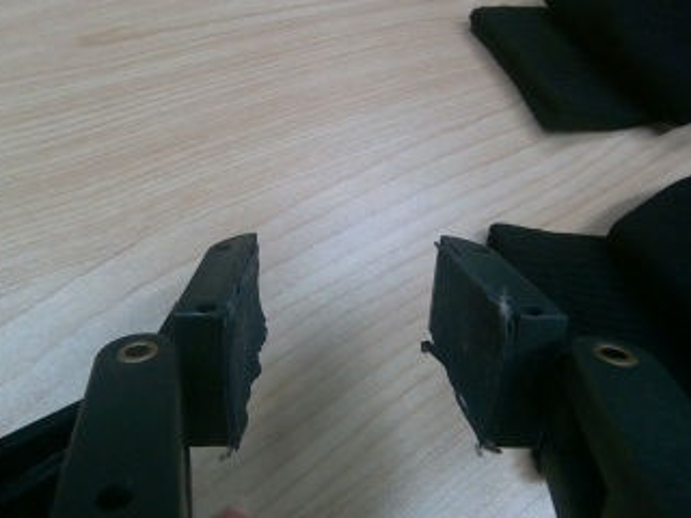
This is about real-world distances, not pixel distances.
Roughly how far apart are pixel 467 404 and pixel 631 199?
134 millimetres

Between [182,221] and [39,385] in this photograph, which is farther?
[182,221]

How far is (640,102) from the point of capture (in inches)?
7.79

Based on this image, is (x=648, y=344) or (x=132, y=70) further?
(x=132, y=70)

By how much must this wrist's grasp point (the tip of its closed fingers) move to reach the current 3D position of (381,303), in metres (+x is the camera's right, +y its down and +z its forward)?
(0.011, 0.006, 0.028)

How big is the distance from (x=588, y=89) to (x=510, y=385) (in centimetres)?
16.4

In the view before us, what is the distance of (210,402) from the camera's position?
0.07 m

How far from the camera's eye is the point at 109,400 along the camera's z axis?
58 mm

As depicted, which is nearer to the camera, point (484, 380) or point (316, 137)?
point (484, 380)

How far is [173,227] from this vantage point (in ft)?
0.46

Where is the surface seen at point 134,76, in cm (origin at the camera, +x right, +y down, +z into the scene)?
(-7.8, -6.8, 16.6)

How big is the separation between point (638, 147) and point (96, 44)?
0.22 m

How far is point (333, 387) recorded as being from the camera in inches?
5.01

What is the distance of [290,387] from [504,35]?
17.0 cm

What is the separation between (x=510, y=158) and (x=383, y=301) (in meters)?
0.08

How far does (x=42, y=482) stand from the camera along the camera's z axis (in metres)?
0.06

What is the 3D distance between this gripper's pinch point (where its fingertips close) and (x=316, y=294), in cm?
2.7

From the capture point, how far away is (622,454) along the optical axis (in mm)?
55

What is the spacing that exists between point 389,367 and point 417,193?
63 mm

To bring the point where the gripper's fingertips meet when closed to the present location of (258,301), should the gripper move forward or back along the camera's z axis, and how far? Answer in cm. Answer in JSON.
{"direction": "back", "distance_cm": 1.8}

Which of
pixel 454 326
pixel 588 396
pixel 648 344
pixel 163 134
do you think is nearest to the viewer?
pixel 588 396

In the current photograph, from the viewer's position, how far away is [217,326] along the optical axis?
7.1 centimetres

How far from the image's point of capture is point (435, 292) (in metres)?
0.10

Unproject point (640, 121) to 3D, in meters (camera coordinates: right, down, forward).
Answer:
(0.118, -0.055, 0.199)

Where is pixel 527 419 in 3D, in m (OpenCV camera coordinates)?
(0.029, 0.026, 0.079)

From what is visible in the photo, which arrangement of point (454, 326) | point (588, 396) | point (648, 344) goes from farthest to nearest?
point (648, 344) > point (454, 326) > point (588, 396)

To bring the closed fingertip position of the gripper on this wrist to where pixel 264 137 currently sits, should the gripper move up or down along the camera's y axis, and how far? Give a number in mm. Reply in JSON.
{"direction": "up", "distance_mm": 51}
